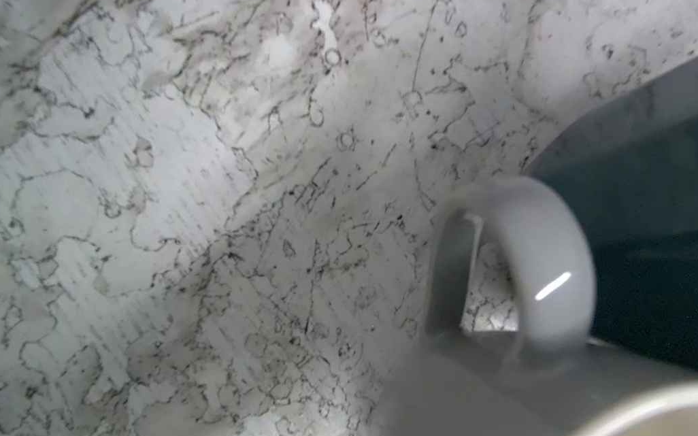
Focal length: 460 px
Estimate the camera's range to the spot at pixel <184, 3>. That's 5.9 inches.
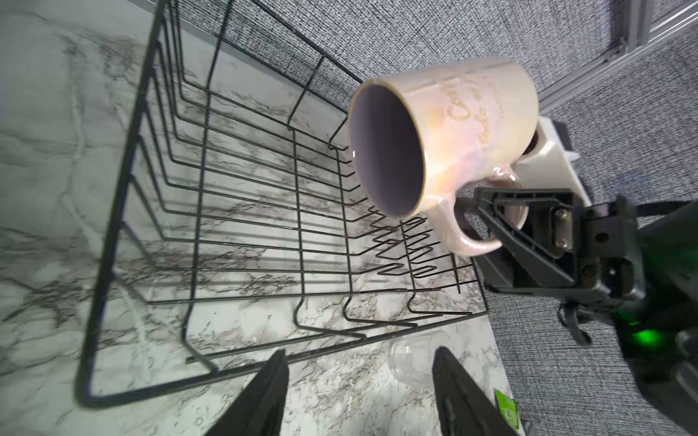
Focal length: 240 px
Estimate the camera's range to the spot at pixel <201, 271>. That's 9.3 inches.
